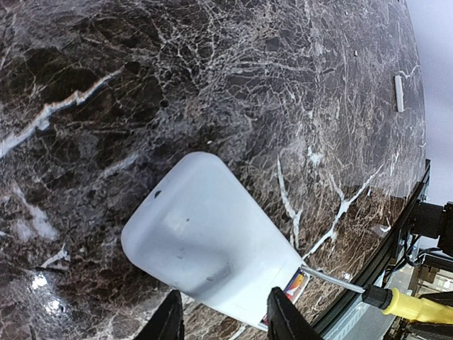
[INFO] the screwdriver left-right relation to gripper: Right
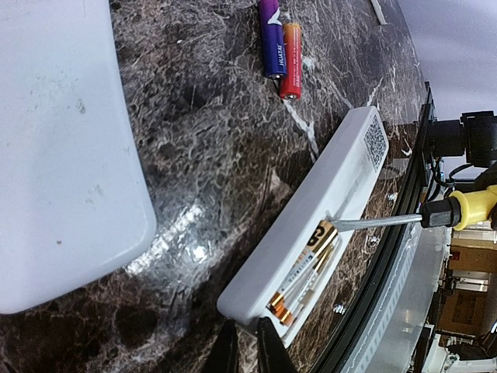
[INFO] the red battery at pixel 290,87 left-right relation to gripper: Right
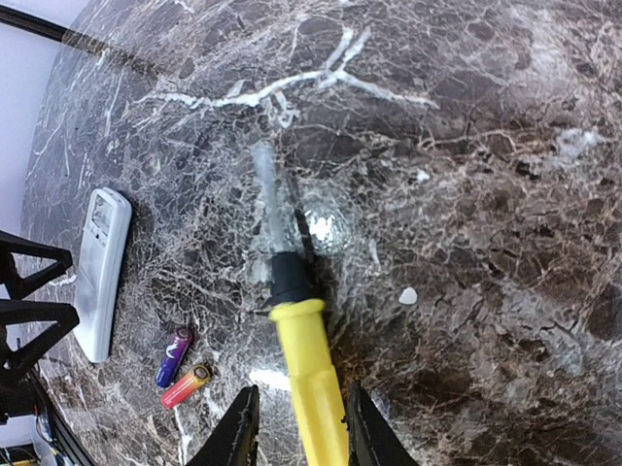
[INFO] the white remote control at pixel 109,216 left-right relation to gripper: Left
